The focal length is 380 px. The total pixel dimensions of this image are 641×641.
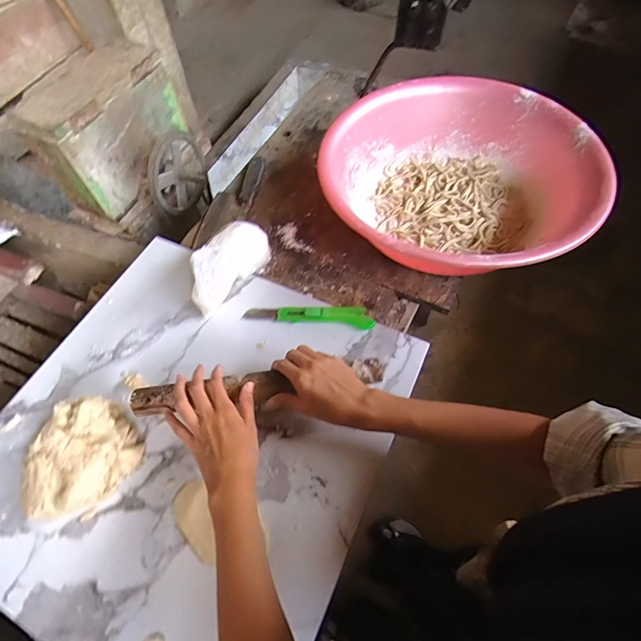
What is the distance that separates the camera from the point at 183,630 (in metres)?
0.39

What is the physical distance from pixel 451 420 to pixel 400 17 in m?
0.58

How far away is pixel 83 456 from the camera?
1.387 ft

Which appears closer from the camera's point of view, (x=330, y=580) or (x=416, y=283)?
(x=330, y=580)

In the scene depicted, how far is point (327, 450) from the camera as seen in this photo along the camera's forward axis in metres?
0.47

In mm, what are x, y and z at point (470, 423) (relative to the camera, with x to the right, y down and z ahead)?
(155, 107, 389)

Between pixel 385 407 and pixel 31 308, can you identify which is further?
pixel 31 308

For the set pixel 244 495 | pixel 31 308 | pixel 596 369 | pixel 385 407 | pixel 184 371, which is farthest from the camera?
pixel 596 369

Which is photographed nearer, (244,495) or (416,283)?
(244,495)

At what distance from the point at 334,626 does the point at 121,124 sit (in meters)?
1.36

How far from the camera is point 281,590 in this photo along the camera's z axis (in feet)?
1.28

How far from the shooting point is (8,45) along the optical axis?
51.36 inches

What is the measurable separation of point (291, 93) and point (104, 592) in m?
2.36

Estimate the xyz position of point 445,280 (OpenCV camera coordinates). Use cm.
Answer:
(19.8, -6.4, 59.5)

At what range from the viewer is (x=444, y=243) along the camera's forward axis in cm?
61.4

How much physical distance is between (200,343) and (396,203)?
0.41 metres

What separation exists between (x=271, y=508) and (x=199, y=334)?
26.1 cm

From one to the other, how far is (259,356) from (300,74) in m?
2.13

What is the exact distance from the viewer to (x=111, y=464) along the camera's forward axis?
16.95 inches

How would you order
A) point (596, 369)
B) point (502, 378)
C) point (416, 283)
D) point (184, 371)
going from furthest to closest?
1. point (596, 369)
2. point (502, 378)
3. point (416, 283)
4. point (184, 371)

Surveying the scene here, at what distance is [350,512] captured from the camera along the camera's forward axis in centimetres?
44.1

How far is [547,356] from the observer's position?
167.2 cm

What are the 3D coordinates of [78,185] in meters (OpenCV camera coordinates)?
(-0.537, -0.300, 0.836)
